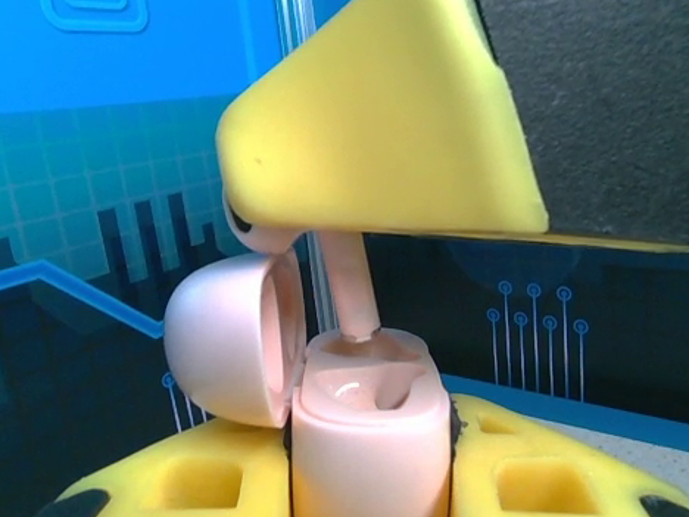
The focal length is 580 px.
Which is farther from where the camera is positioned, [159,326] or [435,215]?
[159,326]

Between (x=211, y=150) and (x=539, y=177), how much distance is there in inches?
26.93

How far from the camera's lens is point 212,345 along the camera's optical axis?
0.224 ft

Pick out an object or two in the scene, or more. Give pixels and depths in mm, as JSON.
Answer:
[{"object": "pale pink earbud", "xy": [349, 295], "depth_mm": 84}, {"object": "pale pink round charging case", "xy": [371, 458], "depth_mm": 64}]

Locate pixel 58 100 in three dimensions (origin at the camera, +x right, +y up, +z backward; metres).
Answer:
(-0.280, 0.155, -0.559)

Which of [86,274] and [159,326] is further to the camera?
[159,326]

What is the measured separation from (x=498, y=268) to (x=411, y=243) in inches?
5.00

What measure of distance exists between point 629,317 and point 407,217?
649 mm

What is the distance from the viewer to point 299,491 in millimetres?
69

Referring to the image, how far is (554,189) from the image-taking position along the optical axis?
2.34 inches

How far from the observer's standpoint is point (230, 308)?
0.226ft

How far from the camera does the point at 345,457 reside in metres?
0.065

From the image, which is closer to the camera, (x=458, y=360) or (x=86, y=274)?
(x=86, y=274)

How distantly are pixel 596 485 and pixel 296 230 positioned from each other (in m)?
0.046

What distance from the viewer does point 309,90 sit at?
2.60 inches

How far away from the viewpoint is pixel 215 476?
0.231 feet

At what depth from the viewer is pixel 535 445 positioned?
7.0 centimetres

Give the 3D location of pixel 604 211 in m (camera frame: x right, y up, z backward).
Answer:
(0.028, 0.005, -0.060)
